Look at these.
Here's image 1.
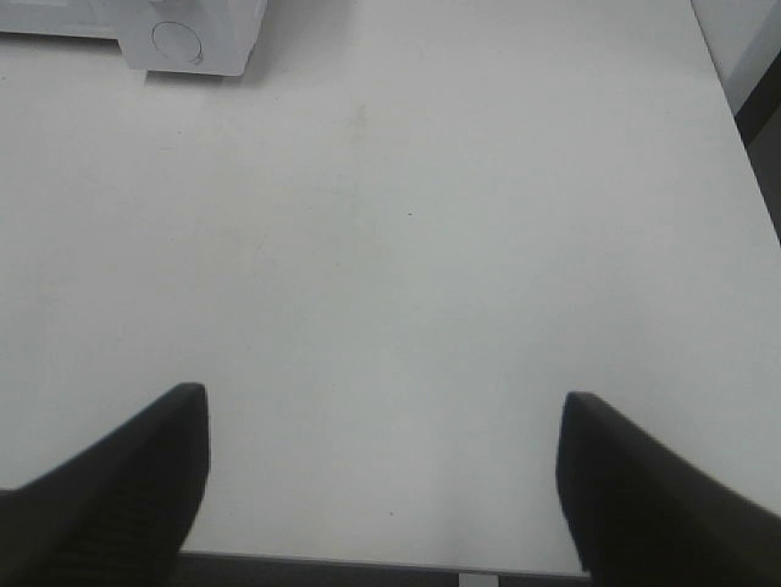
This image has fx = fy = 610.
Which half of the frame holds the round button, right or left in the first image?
left

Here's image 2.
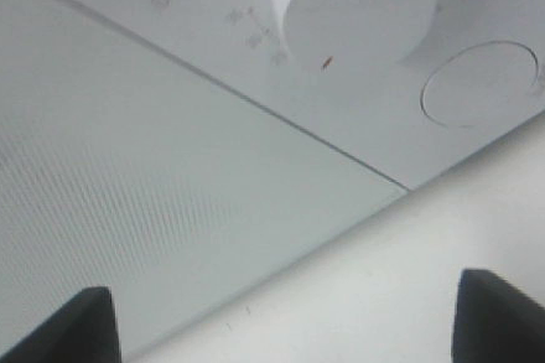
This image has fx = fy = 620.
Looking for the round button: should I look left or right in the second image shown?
right

